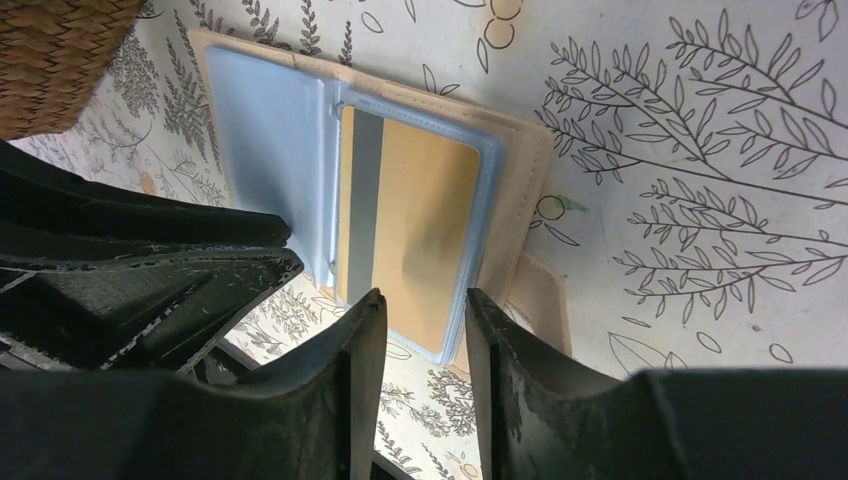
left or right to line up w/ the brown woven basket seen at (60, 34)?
left

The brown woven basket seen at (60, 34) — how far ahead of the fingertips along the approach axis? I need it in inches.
around 5 inches

